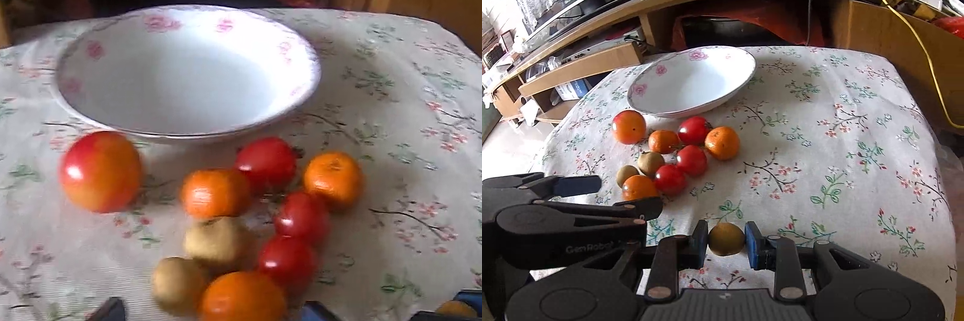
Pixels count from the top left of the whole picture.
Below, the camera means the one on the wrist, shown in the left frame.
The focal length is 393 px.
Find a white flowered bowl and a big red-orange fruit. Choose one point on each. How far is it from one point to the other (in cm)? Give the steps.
White flowered bowl: at (187, 85), depth ≈ 27.2 cm
Big red-orange fruit: at (101, 171), depth ≈ 18.2 cm
Gap in the image plane ≈ 8.1 cm
Depth gap = 27.2 - 18.2 = 9.0 cm
Straight-line distance = sqrt(gap in the image plane^2 + depth gap^2) = sqrt(8.1^2 + 9.0^2) = 12.1 cm
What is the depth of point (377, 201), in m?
0.22
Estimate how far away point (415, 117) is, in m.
0.27
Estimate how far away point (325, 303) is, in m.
0.18
